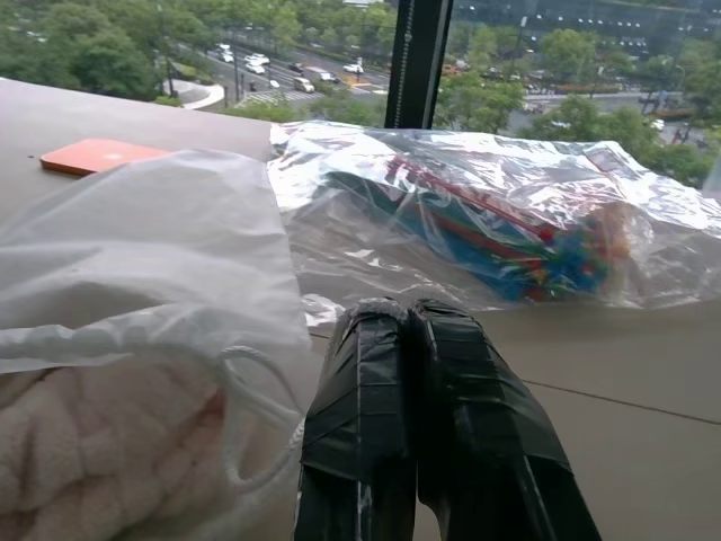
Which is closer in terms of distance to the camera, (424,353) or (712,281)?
(424,353)

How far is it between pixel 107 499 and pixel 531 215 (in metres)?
0.29

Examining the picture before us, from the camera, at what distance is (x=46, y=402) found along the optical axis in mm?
131

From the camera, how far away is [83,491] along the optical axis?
0.14 metres

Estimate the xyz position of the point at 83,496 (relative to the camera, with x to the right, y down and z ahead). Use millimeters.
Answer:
(-84, 70, 136)

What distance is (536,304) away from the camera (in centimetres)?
30.1

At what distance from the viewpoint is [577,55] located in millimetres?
940

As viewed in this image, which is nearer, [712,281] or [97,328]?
[97,328]

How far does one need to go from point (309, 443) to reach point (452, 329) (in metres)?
0.03

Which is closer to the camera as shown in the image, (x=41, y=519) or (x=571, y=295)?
(x=41, y=519)

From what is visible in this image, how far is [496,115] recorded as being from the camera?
1.02 m

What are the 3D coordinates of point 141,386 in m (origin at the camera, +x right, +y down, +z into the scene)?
(-0.063, 0.034, 0.132)

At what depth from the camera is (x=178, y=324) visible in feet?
0.44

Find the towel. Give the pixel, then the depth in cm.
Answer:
(79, 451), 13.3 cm

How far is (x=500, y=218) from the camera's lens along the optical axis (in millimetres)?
320

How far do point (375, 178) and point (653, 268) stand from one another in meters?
0.22

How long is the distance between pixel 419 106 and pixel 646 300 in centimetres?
47.4

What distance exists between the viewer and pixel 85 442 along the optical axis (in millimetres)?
135
